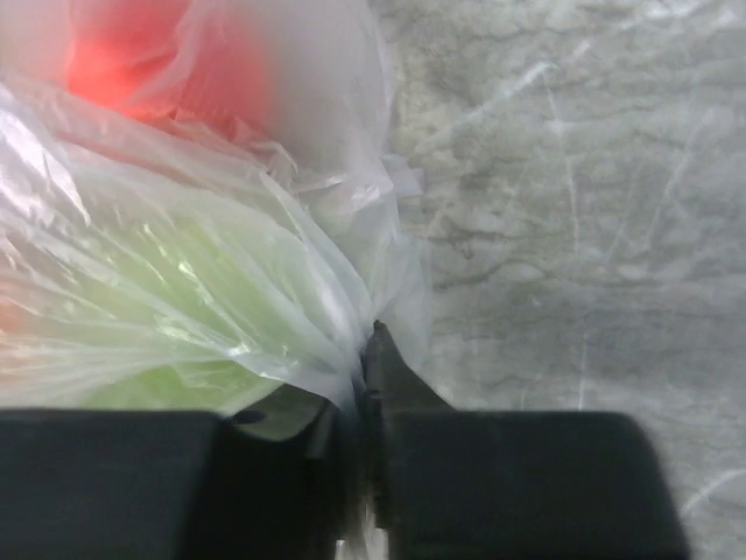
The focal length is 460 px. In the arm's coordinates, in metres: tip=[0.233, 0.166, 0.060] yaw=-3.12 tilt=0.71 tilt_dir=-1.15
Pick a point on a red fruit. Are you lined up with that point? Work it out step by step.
Red fruit: at (156, 61)
Spot straight below the gripper: (405, 297)
Error right in the image ≈ -0.105 m
Error up in the image ≈ 0.096 m
Image right, in the arm's axes = (cos(yaw), sin(yaw)) = (cos(-3.12), sin(-3.12)) = (-1.000, -0.022)
Image up, in the arm's axes = (-sin(yaw), cos(yaw)) = (0.022, -1.000)
Move = error right · image right + error up · image up = -0.105 · (-1.000, -0.022) + 0.096 · (0.022, -1.000) = (0.107, -0.094) m
Target = tip + move = (0.233, 0.166) + (0.107, -0.094) = (0.340, 0.072) m
Distance to move = √(0.107² + (-0.094)²) = 0.142 m
Lined up (within 0.02 m)? 0.142 ≥ 0.02, so no
